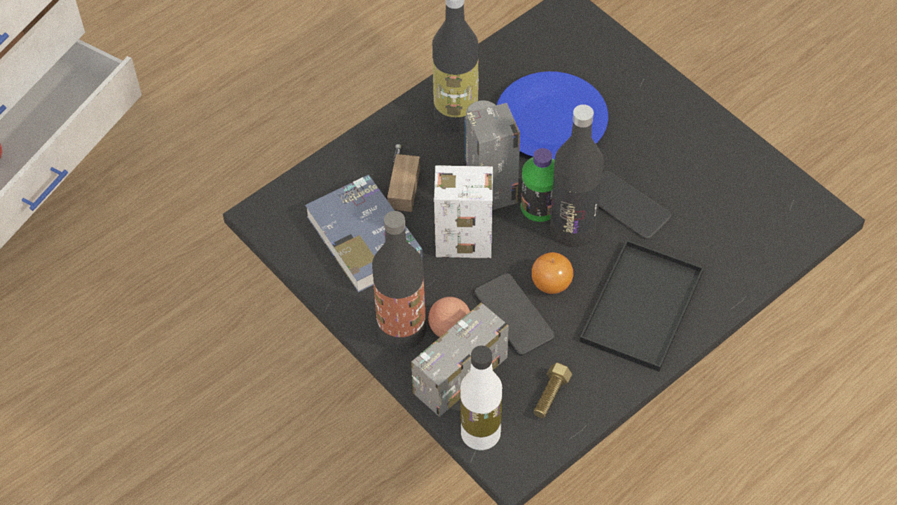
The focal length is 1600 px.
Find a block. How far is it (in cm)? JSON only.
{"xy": [404, 182], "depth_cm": 266.0}
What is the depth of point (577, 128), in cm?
241.0
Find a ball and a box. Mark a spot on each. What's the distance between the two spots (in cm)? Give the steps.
Ball: at (446, 314), depth ~ 247.8 cm
Box: at (463, 211), depth ~ 250.8 cm
Offset across the image ~ 16.2 cm
Depth offset = 250.8 - 247.8 = 3.0 cm
Straight-line distance = sqrt(offset across the image**2 + depth offset**2) = sqrt(16.2**2 + 3.0**2) = 16.5 cm
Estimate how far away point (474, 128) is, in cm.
252.4
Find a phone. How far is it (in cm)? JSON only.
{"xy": [631, 207], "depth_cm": 265.8}
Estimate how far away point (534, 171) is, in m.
2.569
